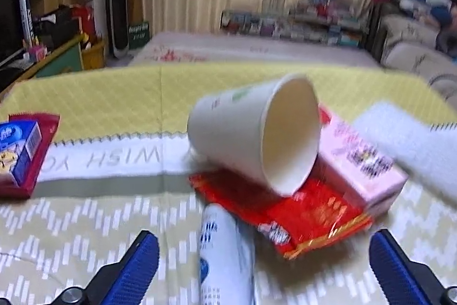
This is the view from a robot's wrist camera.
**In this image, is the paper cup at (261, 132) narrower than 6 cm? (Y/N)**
N.

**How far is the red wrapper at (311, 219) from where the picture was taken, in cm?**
16 cm.

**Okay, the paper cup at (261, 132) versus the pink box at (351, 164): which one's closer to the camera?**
The paper cup.

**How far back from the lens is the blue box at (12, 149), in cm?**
18 cm.

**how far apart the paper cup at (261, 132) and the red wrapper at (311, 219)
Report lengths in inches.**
2 in.

